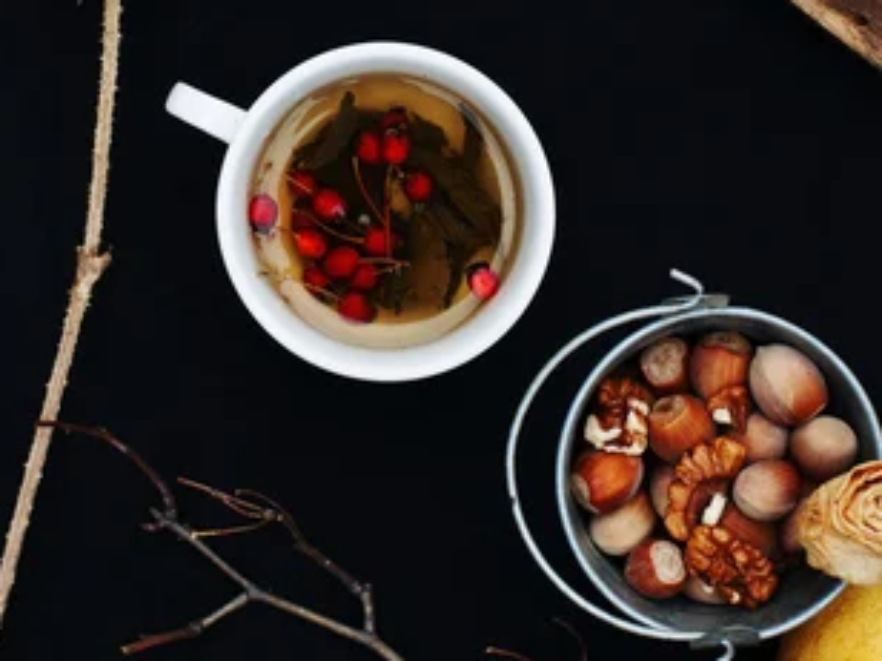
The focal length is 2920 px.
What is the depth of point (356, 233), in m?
0.764
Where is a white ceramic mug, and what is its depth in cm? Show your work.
Position in the image: (262, 133)
Opposite edges: (176, 87), (531, 299)
Size in pixels = √((531 - 176)² + (299 - 87)²) = 413 px
True size ≈ 10.5 cm
Distance from the camera = focal length × true size / size in pixels = 2920 × 10.5 / 413 = 74.2 cm
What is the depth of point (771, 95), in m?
0.792
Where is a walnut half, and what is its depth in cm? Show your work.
Position in the image: (700, 482)
Opposite edges: (668, 533), (731, 439)
Size in pixels = √((731 - 668)² + (533 - 439)²) = 113 px
True size ≈ 2.9 cm
Distance from the camera = focal length × true size / size in pixels = 2920 × 2.9 / 113 = 74.9 cm
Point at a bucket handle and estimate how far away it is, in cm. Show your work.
Position in the image: (514, 462)
Opposite edges: (608, 319), (608, 625)
Size in pixels = 625 - 319 = 306 px
True size ≈ 7.8 cm
Distance from the camera = focal length × true size / size in pixels = 2920 × 7.8 / 306 = 74.4 cm
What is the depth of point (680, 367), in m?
0.754
